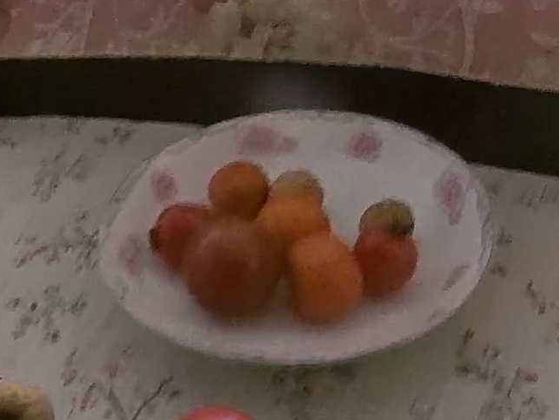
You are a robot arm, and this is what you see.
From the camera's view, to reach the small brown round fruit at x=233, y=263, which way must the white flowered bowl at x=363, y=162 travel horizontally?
left

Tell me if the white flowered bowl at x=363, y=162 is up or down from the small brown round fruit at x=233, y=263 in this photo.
up

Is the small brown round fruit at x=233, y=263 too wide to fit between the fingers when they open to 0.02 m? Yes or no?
yes

